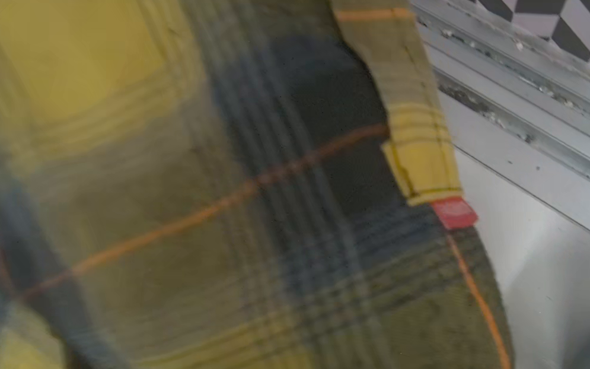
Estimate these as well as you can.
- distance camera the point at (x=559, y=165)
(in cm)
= 20.4
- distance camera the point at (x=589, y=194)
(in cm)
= 19.7
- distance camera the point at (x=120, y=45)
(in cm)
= 10.0
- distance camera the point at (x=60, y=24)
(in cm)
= 10.2
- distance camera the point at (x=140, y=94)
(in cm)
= 10.0
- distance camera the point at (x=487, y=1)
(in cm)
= 22.3
